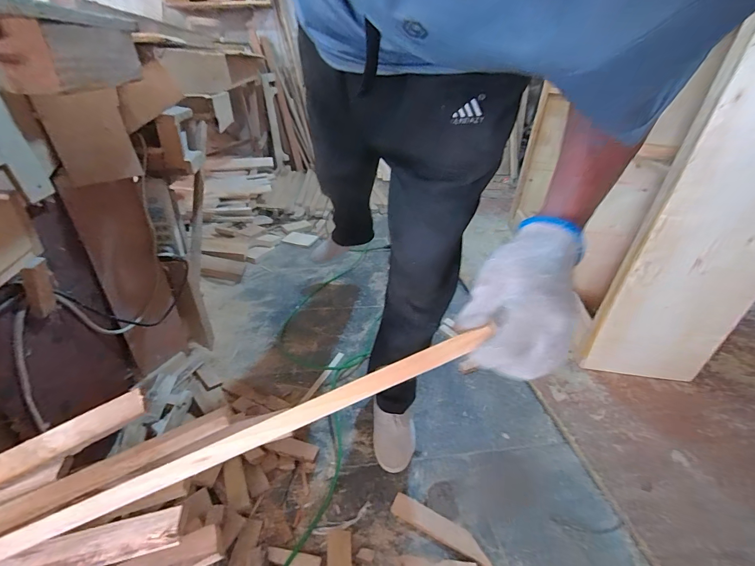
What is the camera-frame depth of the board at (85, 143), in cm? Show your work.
Opposite edges: (72, 93), (102, 183)
Real span across the view: about 18.2 cm
Span in the image = sqrt((102 - 72)^2 + (183 - 93)^2) = 95 px
Focal length: about 340 px
Distance from the camera = focal length * real span / span in the image = 340 * 18.2 / 95 = 65.1 cm
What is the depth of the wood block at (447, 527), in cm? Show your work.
Opposite edges: (392, 504), (491, 563)
Real span across the view: about 23.1 cm
Span in the image = sqrt((491 - 392)^2 + (563 - 504)^2) = 115 px
Distance from the camera = focal length * real span / span in the image = 340 * 23.1 / 115 = 68.3 cm
